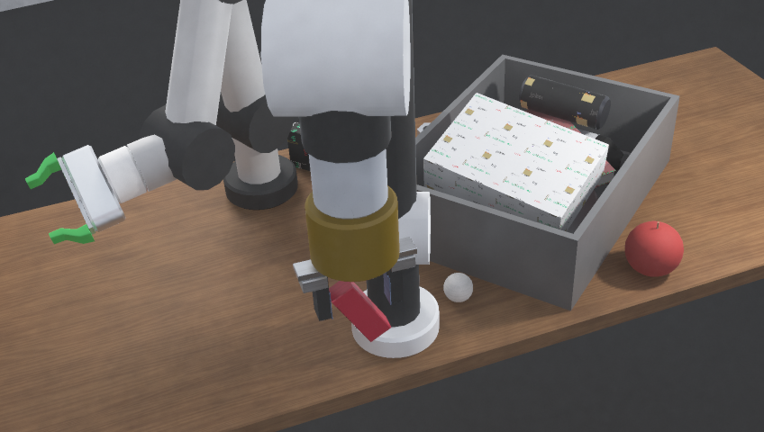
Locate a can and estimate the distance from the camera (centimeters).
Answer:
(565, 102), 144.4 centimeters

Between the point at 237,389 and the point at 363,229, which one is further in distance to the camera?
the point at 237,389

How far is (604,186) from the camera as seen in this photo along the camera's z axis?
1467 millimetres

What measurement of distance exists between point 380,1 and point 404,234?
19.41 inches

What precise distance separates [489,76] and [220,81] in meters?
0.480

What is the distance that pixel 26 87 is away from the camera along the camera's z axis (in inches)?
138.37

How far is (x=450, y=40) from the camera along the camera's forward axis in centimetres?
364.5

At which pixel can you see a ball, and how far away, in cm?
(458, 287), 125.3 cm

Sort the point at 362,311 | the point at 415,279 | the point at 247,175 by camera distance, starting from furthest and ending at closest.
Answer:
the point at 247,175, the point at 415,279, the point at 362,311

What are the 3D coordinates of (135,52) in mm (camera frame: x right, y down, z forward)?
(-964, -640, 3697)

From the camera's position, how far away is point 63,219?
58.02 inches

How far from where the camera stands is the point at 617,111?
1507 mm

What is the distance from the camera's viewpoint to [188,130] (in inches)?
47.83

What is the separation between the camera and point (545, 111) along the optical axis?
1.470 meters

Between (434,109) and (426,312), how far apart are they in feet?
6.877

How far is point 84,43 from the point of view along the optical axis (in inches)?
148.89

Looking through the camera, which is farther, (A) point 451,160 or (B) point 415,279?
(A) point 451,160

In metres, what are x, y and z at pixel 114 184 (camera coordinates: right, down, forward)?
(-0.341, -0.041, 1.207)

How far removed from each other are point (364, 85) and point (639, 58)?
3.024m
